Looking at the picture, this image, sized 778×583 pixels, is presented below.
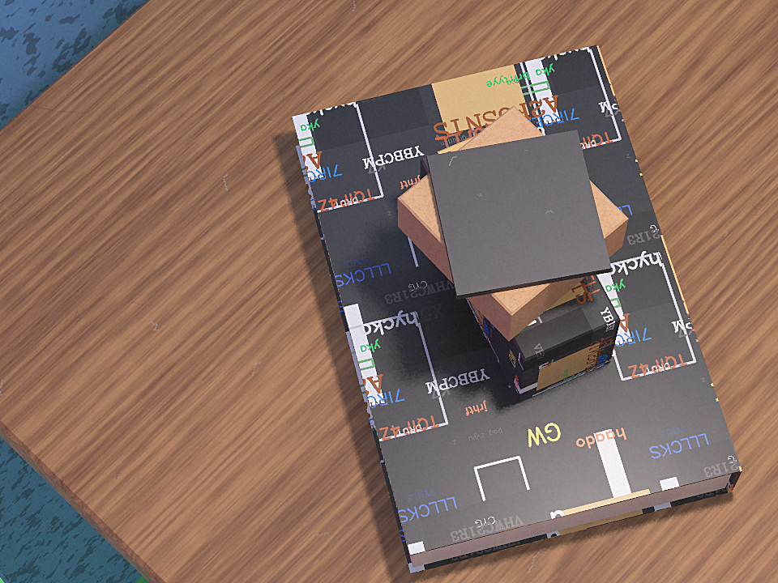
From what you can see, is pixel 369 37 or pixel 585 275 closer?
pixel 585 275

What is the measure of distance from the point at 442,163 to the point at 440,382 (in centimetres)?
9.8

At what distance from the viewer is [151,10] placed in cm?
92.2

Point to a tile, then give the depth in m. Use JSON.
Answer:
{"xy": [518, 214], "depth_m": 0.764}

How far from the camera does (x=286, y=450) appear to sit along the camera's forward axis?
0.843 m

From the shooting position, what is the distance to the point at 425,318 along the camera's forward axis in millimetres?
834

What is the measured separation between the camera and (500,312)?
0.762m

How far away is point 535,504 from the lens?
0.804 metres

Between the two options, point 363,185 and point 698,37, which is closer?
point 363,185

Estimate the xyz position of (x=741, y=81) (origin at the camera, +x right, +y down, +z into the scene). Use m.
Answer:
(0.153, -0.091, 0.905)

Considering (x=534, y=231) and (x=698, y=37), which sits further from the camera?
(x=698, y=37)

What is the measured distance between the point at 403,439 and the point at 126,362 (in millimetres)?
126

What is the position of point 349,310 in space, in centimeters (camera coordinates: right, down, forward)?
(-1.6, 0.8, 83.5)

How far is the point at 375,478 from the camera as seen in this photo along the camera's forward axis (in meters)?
0.838

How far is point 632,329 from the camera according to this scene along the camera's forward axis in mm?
831

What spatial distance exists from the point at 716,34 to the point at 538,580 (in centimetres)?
25.9

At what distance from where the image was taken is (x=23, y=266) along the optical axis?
0.876 metres

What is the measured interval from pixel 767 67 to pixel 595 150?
0.100 m
